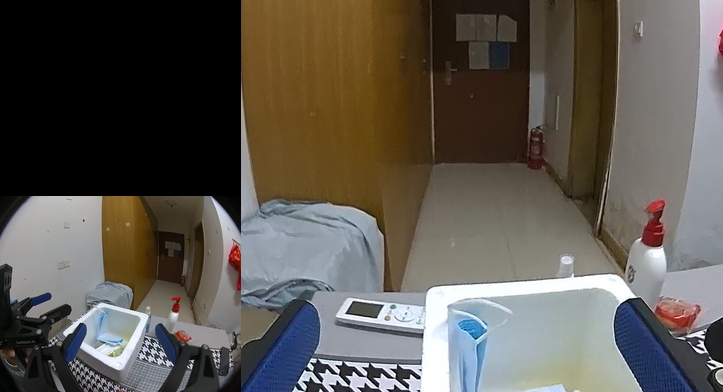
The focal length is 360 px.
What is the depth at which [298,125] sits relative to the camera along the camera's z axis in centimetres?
127.3

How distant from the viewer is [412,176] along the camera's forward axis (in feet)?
7.73

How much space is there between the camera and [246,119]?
4.064 ft

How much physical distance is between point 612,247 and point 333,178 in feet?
5.40

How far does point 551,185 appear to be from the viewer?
3340mm

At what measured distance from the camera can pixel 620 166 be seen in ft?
6.55

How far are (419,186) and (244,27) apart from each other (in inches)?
69.01

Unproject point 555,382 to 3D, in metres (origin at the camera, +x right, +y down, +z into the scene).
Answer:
(0.077, 0.191, 0.326)

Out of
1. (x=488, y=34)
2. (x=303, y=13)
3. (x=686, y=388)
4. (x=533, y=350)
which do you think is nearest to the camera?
(x=686, y=388)

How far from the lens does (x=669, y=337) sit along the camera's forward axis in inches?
3.33

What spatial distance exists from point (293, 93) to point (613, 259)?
6.331ft

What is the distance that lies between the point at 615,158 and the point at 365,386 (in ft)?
6.57

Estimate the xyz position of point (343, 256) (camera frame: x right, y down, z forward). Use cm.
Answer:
(-46.3, 20.3, 112.4)

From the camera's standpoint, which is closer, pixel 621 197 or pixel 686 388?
pixel 686 388

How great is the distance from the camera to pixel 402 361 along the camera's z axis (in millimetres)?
405

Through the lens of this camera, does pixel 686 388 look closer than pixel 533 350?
Yes

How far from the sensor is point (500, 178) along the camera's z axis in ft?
11.49

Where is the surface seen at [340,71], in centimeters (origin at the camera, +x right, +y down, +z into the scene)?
(-52.6, -46.9, 121.3)

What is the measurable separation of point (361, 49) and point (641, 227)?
1572 mm

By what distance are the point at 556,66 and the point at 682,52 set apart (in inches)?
79.08

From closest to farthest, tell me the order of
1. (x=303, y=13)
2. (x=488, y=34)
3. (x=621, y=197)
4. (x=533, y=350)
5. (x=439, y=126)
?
(x=533, y=350), (x=303, y=13), (x=621, y=197), (x=488, y=34), (x=439, y=126)

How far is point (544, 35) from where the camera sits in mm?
3526

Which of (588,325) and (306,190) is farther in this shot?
(306,190)
